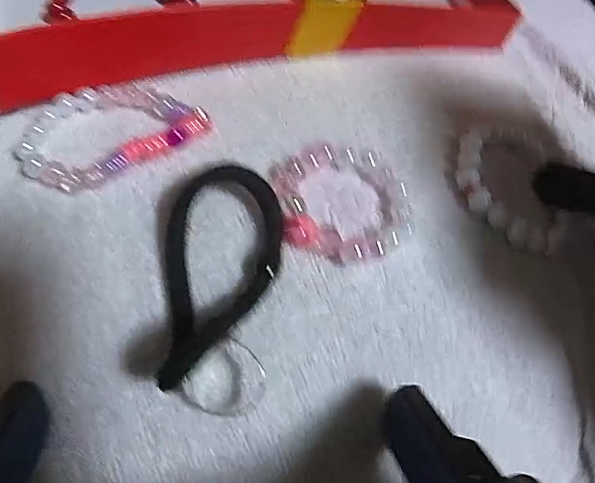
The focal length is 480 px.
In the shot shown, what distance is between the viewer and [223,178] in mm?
141

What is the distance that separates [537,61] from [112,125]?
10.47 inches

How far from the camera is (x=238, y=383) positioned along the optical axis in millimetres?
116

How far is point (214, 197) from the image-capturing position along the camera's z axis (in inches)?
5.53

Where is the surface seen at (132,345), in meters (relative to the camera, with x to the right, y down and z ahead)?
(-0.041, 0.026, 0.113)

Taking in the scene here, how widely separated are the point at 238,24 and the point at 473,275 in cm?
11.7

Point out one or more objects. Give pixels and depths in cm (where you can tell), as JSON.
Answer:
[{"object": "black hair band", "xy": [214, 258]}, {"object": "red box", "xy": [214, 49], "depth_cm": 16.0}, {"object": "small clear ring", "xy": [226, 385]}]

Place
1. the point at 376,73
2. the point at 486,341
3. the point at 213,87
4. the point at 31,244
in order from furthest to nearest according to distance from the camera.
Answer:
the point at 376,73
the point at 213,87
the point at 486,341
the point at 31,244

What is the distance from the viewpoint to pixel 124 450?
0.100 metres

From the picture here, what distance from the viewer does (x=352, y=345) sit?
0.424 feet

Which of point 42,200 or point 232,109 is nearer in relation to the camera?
point 42,200

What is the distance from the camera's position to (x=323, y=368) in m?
0.124

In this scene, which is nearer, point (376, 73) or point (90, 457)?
point (90, 457)

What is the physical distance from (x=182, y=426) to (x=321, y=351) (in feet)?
0.137

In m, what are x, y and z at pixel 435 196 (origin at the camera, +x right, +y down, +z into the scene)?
(0.050, -0.016, 0.167)

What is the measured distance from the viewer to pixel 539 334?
0.151 metres

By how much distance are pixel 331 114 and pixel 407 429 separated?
0.115m

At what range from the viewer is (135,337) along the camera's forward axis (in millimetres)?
114
